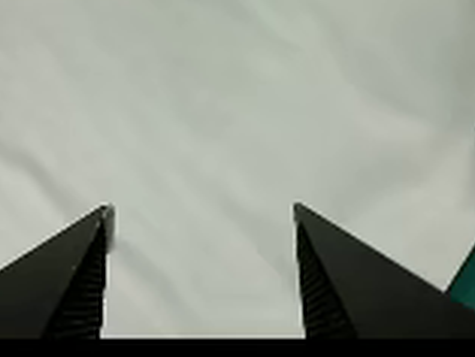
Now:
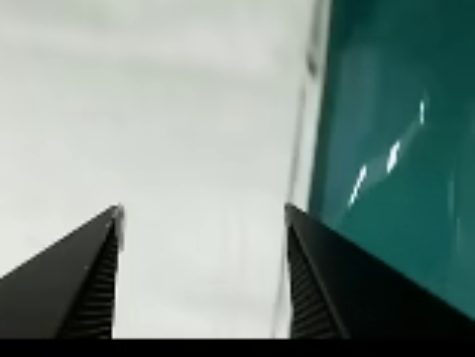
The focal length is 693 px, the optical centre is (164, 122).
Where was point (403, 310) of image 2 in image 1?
on the gripper
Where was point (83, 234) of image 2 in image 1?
on the gripper
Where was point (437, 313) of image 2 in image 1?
on the gripper
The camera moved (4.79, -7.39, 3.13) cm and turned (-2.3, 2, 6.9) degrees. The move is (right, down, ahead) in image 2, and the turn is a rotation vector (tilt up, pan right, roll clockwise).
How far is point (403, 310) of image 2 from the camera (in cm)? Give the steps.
Match in image 1: it moves with the camera, so can't triangulate
Estimated depth ≈ 11.1 cm
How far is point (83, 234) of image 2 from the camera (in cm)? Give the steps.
Match in image 1: it moves with the camera, so can't triangulate
Estimated depth ≈ 14.8 cm
